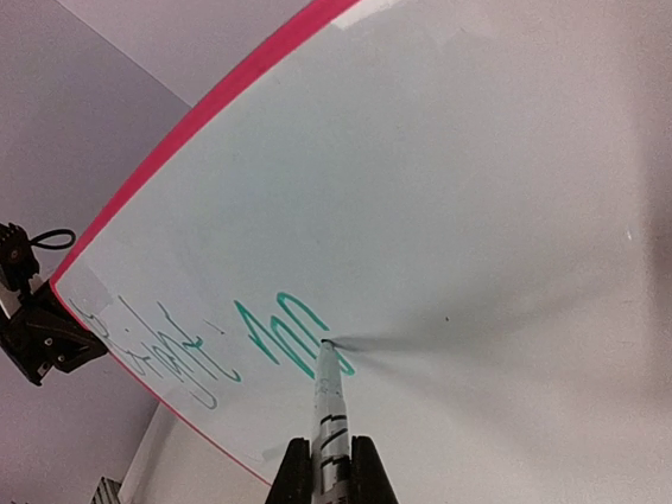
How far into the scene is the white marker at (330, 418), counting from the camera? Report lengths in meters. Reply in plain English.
The depth of the white marker at (330, 418) is 0.103 meters.
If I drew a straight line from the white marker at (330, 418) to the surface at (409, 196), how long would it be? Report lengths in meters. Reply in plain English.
As the crow flies, the white marker at (330, 418) to the surface at (409, 196) is 0.061 meters.
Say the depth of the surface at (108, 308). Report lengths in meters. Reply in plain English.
The range from the camera to the surface at (108, 308) is 0.222 meters.
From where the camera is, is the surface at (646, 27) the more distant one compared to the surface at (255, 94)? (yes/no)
no
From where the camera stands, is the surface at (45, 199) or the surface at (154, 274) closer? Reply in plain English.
When the surface at (45, 199) and the surface at (154, 274) are compared by distance to the camera, the closer is the surface at (154, 274).
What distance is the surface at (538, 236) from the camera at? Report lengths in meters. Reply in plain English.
In camera coordinates, the surface at (538, 236) has a depth of 0.089 meters.
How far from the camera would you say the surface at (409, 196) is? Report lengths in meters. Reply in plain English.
The distance from the camera to the surface at (409, 196) comes out to 0.096 meters.
